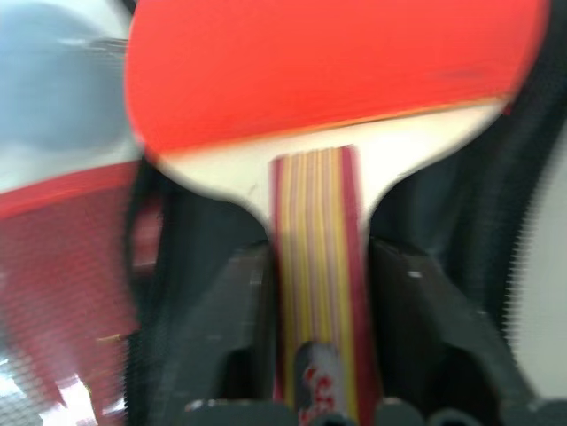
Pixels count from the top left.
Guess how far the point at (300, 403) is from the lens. The depth is 75 millimetres.
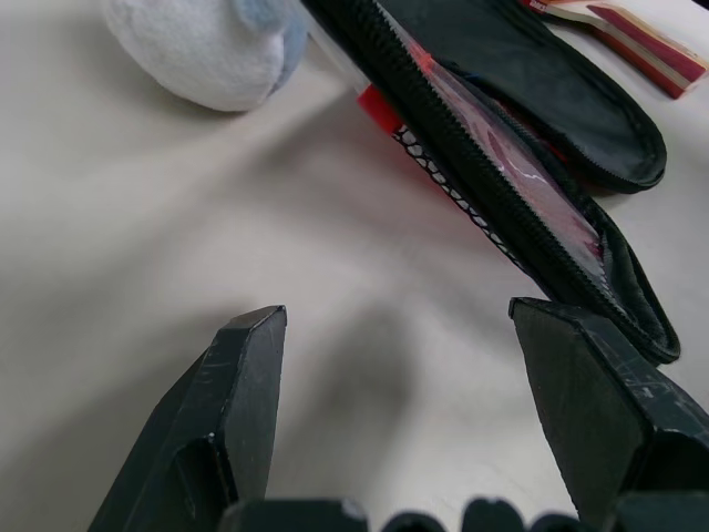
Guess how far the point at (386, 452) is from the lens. The depth is 110 millimetres.
